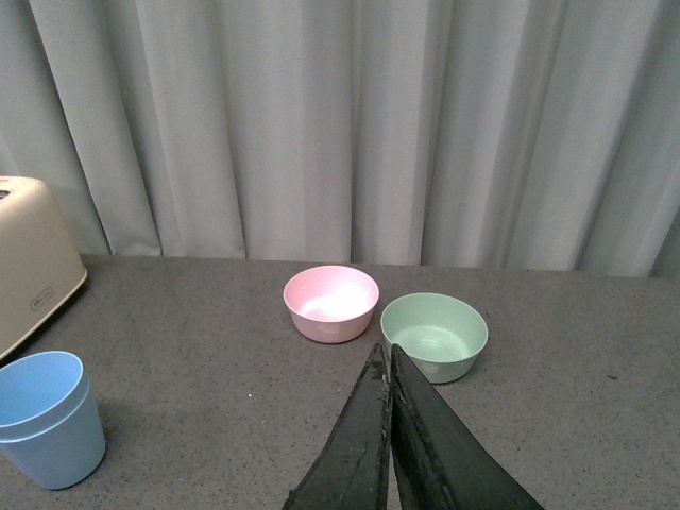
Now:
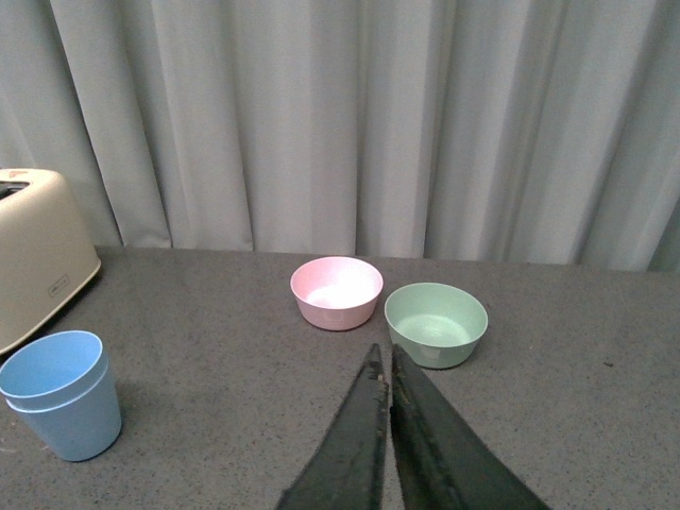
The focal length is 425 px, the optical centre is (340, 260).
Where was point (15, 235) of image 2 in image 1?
out of view
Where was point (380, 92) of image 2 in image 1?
[375, 96]
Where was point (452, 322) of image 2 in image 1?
[450, 334]
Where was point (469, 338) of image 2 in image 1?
[468, 351]
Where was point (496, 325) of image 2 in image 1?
[496, 336]
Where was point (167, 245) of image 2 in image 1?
[156, 253]
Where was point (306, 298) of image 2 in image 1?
[299, 309]
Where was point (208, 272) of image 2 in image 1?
[199, 281]
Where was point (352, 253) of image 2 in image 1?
[347, 260]
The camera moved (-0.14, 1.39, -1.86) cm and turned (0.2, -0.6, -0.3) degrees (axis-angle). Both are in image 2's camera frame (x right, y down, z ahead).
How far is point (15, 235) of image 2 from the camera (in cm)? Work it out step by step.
Match in image 1: out of view, so can't triangulate
Depth ~ 49.0 cm
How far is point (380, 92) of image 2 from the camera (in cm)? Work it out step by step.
Match in image 1: (375, 96)
Lens distortion: small
With the camera's turn undone = (375, 96) rotated by (-0.2, 0.6, 0.3) degrees = (380, 98)
Shift in y = 98 - 92 = 6 px, too small to triangulate
Depth ~ 58.4 cm
